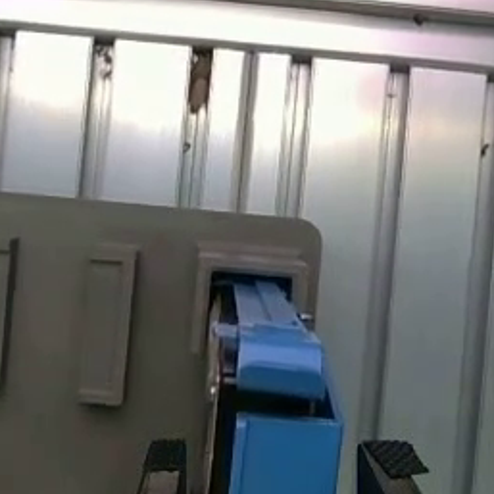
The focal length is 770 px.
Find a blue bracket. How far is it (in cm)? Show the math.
Pixel: (287, 441)
Edges: (234, 421), (340, 417)
Apparent size = √((340 - 234)² + (421 - 417)²) = 106 px
Actual size ≈ 2.1 cm
Depth = focal length · actual size / apparent size = 770 · 2.1 / 106 = 15.3 cm
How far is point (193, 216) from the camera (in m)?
0.29
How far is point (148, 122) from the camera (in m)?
0.31
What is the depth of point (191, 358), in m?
0.29
